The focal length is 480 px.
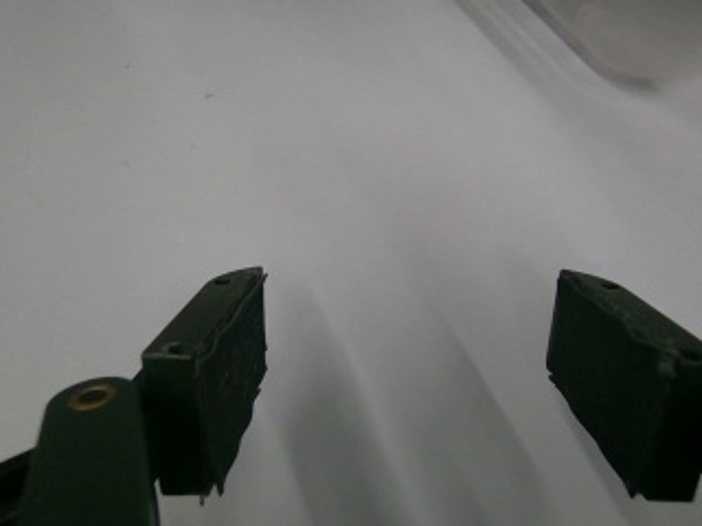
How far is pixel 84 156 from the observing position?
0.515ft

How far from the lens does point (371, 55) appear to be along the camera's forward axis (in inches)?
7.29

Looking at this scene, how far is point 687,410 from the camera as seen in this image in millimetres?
64

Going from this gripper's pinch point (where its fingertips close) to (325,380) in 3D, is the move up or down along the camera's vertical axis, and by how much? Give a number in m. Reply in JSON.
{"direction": "down", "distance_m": 0.024}

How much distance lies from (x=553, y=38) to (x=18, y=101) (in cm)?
20.5

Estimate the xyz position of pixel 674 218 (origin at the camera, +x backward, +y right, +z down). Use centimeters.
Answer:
(-15.3, 10.6, -1.5)

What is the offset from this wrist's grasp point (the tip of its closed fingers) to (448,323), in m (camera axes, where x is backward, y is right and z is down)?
(-0.020, 0.016, 0.010)

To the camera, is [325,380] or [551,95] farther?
[551,95]

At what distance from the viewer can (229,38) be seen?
187mm

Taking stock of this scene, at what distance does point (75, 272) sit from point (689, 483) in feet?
0.484

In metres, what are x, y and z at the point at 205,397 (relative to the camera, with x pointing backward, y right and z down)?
(-0.067, -0.020, 0.019)

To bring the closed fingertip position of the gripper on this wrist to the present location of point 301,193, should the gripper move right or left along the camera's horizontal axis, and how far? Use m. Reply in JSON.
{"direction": "left", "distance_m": 0.027}

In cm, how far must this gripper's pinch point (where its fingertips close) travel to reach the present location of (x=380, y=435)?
3.7

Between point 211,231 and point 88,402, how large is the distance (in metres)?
0.085

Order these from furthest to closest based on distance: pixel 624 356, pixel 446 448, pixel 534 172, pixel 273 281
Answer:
pixel 534 172, pixel 273 281, pixel 446 448, pixel 624 356

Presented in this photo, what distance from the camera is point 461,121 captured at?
17.0 cm

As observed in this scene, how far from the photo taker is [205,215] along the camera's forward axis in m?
0.147

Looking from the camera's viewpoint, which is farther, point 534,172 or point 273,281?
point 534,172

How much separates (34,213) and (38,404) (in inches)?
2.35

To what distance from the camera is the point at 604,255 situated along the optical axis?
14.5 cm

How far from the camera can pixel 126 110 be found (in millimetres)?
167

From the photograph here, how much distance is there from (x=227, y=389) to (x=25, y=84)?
160mm

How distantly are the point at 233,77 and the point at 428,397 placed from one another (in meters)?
0.133

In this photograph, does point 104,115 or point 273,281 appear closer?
point 273,281

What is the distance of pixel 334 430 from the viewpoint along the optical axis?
0.118 metres

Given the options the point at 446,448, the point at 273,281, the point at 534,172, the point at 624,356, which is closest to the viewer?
the point at 624,356

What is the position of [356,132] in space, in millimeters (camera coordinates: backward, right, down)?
(-166, 2, -45)
